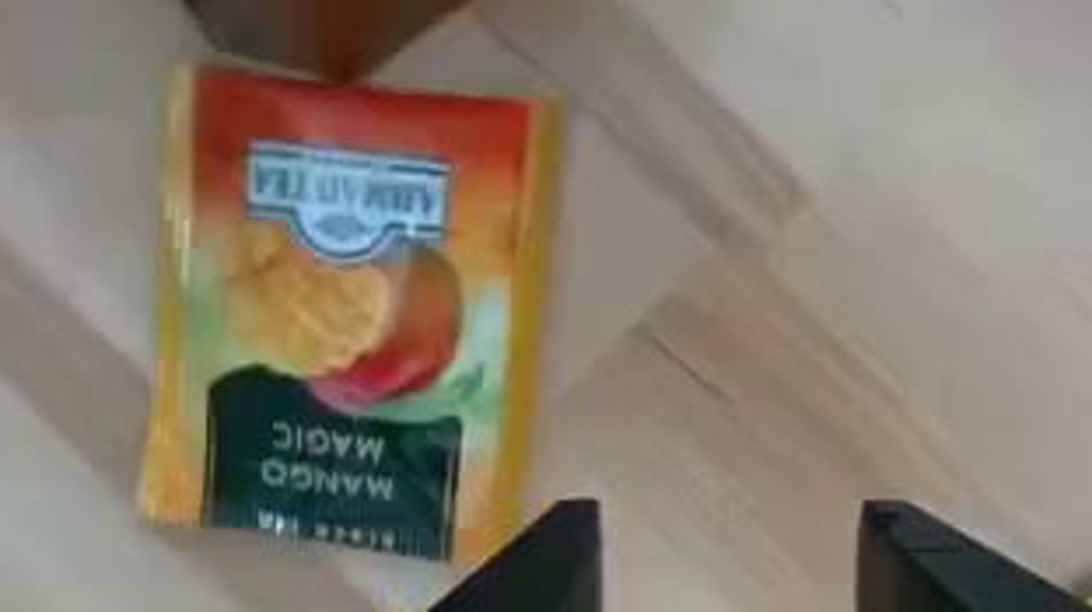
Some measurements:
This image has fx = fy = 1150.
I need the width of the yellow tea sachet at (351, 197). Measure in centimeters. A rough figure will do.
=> Around 6 cm.
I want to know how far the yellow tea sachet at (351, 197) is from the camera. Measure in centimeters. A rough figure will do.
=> Around 18 cm.
